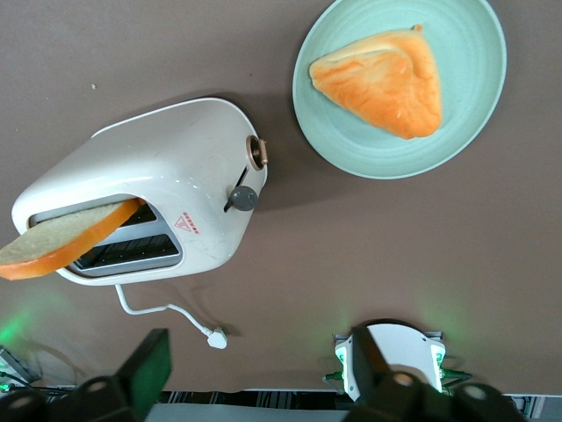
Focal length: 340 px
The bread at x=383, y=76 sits 30.5cm from the camera.
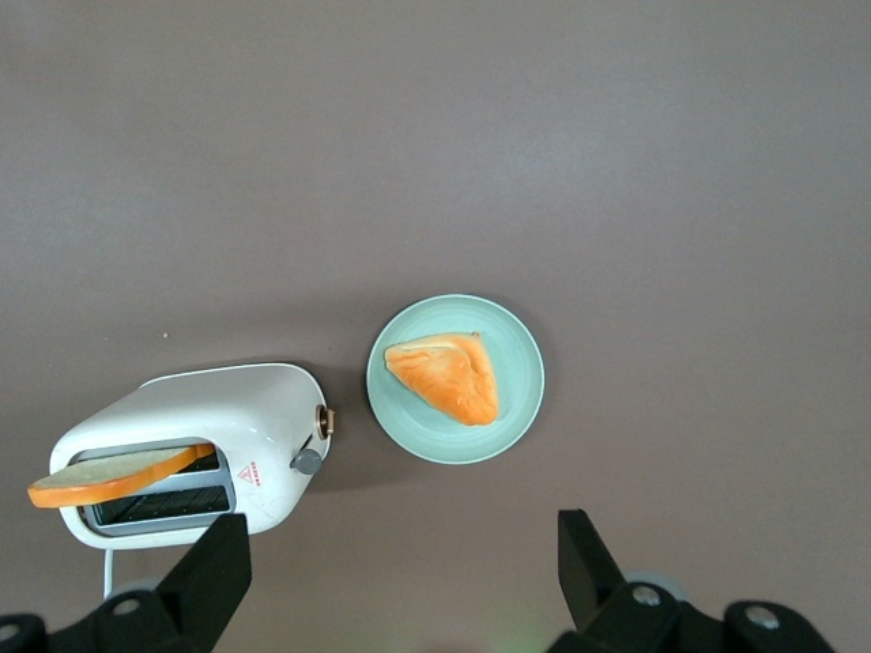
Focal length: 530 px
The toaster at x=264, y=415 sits 47.8cm from the camera.
